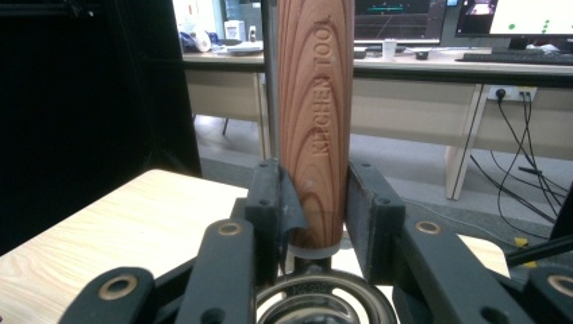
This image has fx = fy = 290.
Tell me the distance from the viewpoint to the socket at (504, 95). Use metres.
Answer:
~1.337 m
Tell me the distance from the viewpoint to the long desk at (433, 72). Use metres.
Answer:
~1.293 m
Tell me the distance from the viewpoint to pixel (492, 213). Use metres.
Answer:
~1.585 m
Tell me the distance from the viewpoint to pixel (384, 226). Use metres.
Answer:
~0.077 m
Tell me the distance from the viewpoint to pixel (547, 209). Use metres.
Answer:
~1.599 m
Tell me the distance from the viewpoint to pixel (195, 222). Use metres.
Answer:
~0.562 m
